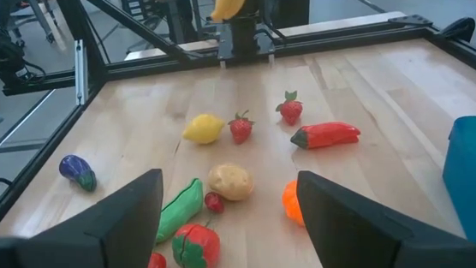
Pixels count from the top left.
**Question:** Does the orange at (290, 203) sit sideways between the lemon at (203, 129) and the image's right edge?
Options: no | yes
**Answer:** yes

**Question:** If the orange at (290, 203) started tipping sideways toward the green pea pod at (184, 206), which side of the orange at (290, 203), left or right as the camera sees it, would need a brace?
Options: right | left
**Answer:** left

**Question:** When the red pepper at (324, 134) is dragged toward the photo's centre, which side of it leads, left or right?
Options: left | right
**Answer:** left

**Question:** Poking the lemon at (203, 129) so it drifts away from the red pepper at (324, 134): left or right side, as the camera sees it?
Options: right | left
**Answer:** right

